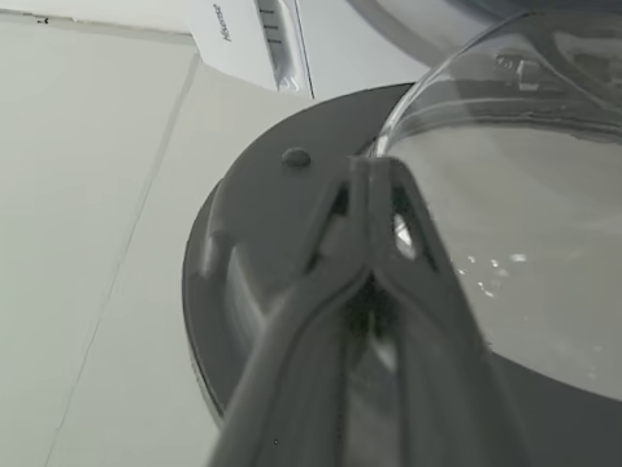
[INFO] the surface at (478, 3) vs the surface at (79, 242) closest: The surface at (478, 3)
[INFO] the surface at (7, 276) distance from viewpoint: 1.5m
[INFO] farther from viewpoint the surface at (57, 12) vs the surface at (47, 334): The surface at (57, 12)
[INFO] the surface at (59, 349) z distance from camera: 1.4m
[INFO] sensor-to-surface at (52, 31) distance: 1.7m
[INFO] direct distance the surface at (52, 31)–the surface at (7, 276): 0.7m
